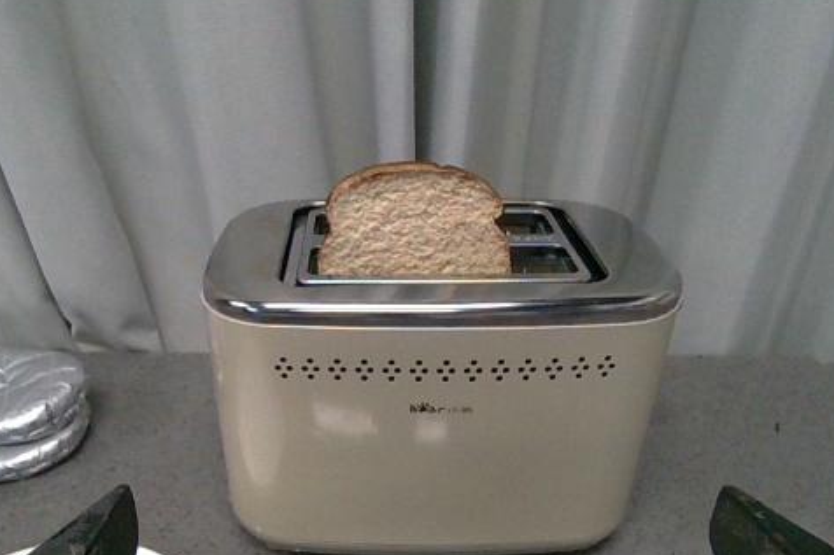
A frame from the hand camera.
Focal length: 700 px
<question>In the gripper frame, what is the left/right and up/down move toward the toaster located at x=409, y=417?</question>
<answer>2.0 cm to the right / 14.0 cm down</answer>
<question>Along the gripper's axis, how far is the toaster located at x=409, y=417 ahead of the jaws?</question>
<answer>21.6 cm</answer>
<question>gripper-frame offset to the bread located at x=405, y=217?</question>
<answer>1.9 cm to the right / 5.5 cm down / 27.7 cm forward</answer>
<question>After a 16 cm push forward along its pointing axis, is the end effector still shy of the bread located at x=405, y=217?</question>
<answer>Yes</answer>
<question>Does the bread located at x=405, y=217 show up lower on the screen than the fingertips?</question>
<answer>No</answer>
